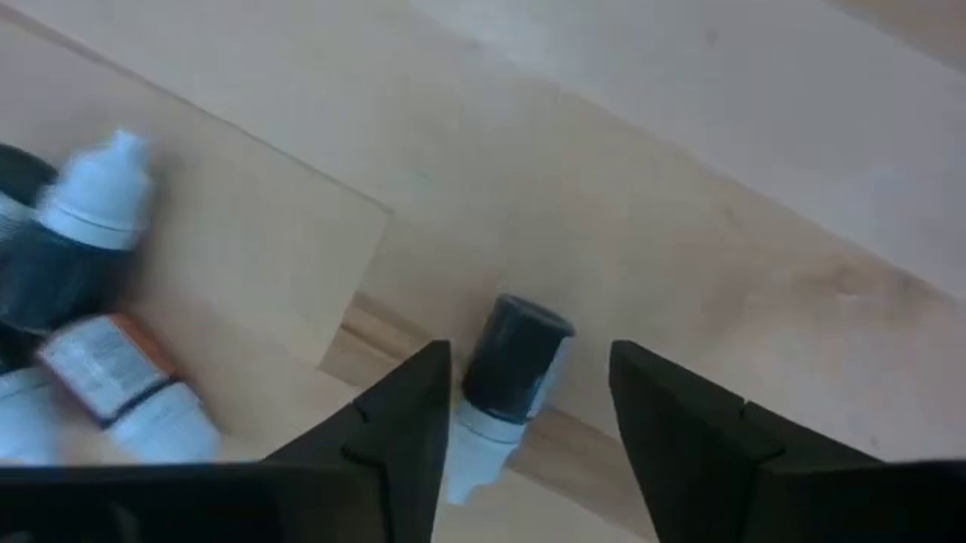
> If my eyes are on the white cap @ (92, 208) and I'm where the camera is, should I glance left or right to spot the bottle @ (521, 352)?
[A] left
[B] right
B
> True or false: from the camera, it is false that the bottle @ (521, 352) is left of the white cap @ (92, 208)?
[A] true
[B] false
A
